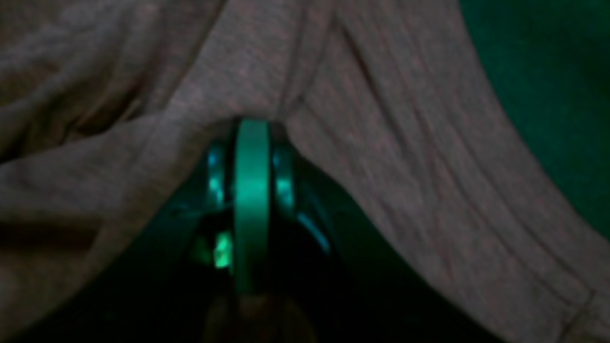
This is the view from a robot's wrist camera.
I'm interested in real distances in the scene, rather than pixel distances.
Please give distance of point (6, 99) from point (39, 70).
Roughly 1.3 centimetres.
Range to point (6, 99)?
It's about 10.8 centimetres away.
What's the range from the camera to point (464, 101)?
13.2 centimetres.
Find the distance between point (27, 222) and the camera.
That's 9.8 centimetres.
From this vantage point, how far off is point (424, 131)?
Looks like 12.9 centimetres.
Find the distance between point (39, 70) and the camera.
11.0 centimetres or so.
